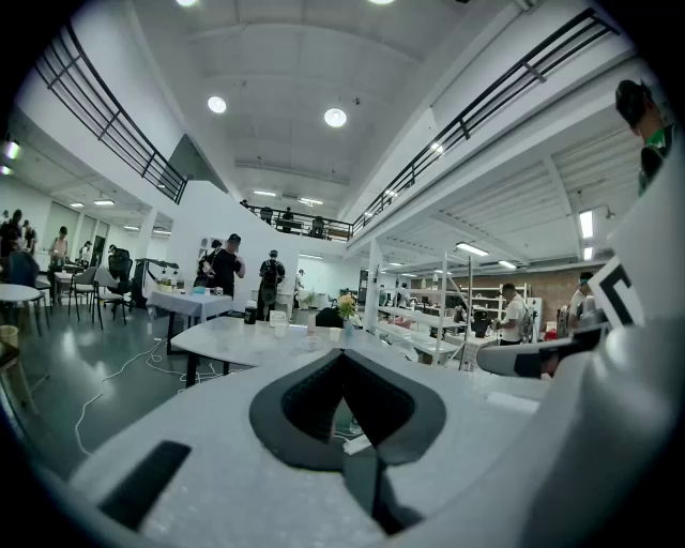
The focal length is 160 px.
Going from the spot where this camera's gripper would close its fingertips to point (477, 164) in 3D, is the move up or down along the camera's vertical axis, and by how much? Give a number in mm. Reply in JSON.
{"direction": "up", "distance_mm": 1263}

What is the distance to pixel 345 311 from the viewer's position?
1.149 meters

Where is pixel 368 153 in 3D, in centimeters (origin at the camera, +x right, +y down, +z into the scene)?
(91.6, -408.9, 493.5)

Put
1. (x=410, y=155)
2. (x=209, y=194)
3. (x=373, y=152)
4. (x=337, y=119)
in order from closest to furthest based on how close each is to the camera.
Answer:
1. (x=337, y=119)
2. (x=209, y=194)
3. (x=410, y=155)
4. (x=373, y=152)

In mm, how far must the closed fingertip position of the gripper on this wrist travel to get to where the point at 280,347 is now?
789

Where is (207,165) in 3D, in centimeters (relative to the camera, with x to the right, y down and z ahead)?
(-468.9, -362.9, 403.1)

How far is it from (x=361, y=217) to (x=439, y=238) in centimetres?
284.0

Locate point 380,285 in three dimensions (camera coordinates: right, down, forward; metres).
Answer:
(0.901, 0.366, 3.781)

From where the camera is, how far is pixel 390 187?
12.638 ft

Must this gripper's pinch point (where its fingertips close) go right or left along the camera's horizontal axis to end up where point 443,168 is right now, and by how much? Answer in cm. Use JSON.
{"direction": "right", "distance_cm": 134.8}

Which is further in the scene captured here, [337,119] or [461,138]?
[337,119]

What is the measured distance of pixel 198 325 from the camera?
0.732 metres

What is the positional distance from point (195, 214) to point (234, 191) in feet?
10.896

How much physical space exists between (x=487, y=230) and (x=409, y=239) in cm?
205.1

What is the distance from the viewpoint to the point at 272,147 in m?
4.796

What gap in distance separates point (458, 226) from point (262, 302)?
4.493 meters

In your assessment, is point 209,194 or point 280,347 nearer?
point 280,347

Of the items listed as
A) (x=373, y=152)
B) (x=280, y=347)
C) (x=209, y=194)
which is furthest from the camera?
(x=373, y=152)

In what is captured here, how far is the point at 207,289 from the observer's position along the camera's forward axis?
65.91 inches

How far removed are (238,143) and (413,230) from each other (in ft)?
22.054

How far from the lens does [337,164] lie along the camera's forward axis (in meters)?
5.676

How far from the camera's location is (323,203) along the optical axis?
7223 mm

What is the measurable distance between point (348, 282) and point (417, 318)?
168.74 inches

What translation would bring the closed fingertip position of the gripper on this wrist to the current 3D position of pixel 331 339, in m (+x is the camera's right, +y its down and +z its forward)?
(-0.080, 0.392, 0.870)

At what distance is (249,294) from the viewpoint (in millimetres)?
3712

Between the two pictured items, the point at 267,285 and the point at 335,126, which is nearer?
the point at 267,285

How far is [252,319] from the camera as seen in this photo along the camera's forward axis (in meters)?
1.034
